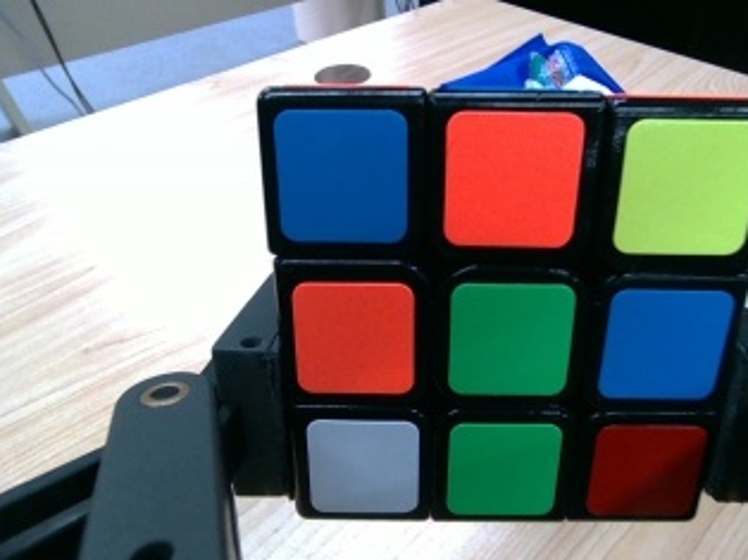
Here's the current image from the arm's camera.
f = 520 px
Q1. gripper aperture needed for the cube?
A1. approx. 1.6 centimetres

